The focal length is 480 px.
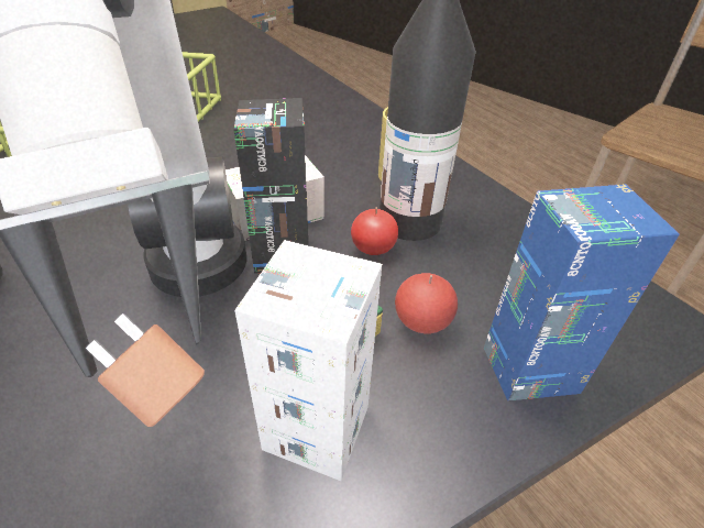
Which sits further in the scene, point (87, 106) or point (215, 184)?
point (215, 184)

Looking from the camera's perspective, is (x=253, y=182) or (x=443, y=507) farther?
(x=253, y=182)

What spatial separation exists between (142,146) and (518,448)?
1.297ft

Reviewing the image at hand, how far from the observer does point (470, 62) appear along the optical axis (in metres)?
0.518

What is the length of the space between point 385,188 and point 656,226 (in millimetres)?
328

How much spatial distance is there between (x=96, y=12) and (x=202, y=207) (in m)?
0.266

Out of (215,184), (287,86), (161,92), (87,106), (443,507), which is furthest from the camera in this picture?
(287,86)

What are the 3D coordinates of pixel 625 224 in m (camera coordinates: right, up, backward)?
(0.193, 0.028, -0.362)

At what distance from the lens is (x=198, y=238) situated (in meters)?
0.530

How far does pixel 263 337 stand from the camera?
312 millimetres

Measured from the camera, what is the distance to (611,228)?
359mm

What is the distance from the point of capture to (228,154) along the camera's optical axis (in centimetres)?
81.9

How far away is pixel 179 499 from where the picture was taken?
0.391 meters

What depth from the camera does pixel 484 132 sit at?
8.862ft

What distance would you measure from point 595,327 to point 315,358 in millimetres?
249

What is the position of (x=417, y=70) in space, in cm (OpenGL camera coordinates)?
(6.7, 20.2, -51.1)

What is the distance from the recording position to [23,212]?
0.813 ft
